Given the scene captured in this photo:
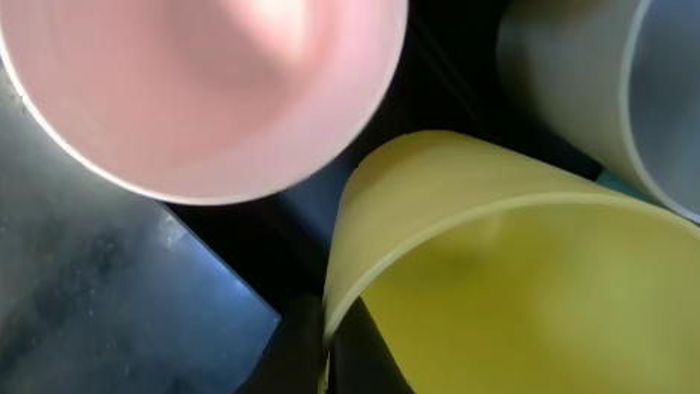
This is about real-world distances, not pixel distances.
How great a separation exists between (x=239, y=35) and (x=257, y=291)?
3.96 inches

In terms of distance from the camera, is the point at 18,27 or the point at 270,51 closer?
the point at 18,27

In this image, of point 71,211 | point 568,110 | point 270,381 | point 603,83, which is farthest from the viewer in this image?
point 71,211

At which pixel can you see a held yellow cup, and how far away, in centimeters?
[550, 309], 13.6 centimeters

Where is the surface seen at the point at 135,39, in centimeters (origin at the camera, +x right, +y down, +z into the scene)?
(-5.7, -4.2, 12.2)

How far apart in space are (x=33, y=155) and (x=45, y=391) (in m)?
0.104

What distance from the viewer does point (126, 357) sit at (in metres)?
0.198

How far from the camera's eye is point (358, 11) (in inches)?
3.97

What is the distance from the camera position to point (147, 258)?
0.614ft

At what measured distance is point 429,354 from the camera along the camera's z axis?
0.449 feet

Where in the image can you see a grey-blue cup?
[685,69]

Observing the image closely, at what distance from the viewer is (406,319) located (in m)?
0.147

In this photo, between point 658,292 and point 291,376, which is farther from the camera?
point 658,292

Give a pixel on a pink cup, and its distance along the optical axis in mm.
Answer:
(198,39), 149 mm

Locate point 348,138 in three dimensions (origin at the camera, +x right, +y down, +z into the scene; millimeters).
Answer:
(-1, -12, 96)

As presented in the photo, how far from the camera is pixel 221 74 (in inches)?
6.03

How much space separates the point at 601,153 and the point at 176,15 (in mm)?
125

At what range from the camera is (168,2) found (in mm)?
139

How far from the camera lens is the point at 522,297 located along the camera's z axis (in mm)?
145
